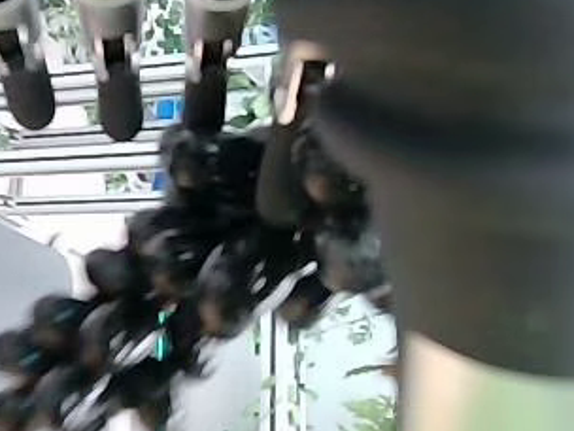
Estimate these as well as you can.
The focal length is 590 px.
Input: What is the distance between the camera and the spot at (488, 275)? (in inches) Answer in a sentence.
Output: I'd say 2.6 inches.
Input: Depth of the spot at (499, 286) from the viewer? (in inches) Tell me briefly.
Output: 2.6 inches or so.
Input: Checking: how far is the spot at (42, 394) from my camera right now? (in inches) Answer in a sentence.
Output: I'd estimate 5.8 inches.
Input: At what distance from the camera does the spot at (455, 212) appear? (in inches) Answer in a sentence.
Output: I'd estimate 2.5 inches.
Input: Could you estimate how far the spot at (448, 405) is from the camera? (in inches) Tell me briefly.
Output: Approximately 3.0 inches.
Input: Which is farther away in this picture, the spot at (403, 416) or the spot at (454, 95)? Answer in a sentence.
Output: The spot at (403, 416) is more distant.
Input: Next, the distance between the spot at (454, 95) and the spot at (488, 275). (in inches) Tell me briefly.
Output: About 0.7 inches, straight-line.
